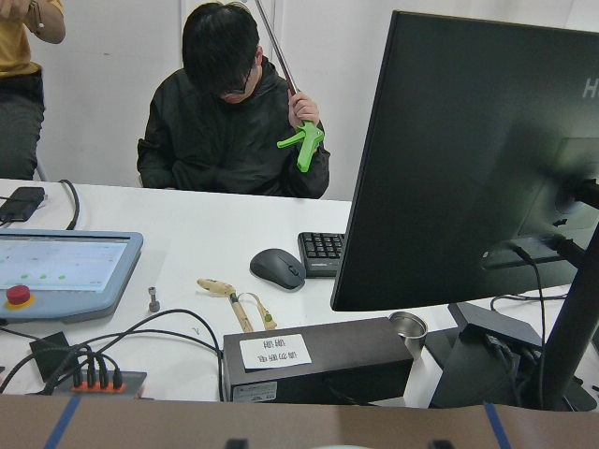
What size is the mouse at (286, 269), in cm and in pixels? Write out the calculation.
Actual size ≈ 9.8 cm
Edge pixels: (254, 256), (304, 277)
Size in pixels = √((304 − 254)² + (277 − 256)²) = 54 px
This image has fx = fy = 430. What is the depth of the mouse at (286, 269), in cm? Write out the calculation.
Distance from the camera = focal length × actual size / size in pixels = 430 × 9.8 / 54 = 78.0 cm
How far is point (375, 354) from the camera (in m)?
0.54
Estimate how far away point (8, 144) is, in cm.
113.3
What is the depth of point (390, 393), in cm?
55.7
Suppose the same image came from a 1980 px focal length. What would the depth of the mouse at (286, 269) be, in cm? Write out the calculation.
Distance from the camera = focal length × actual size / size in pixels = 1980 × 9.8 / 54 = 359.3 cm
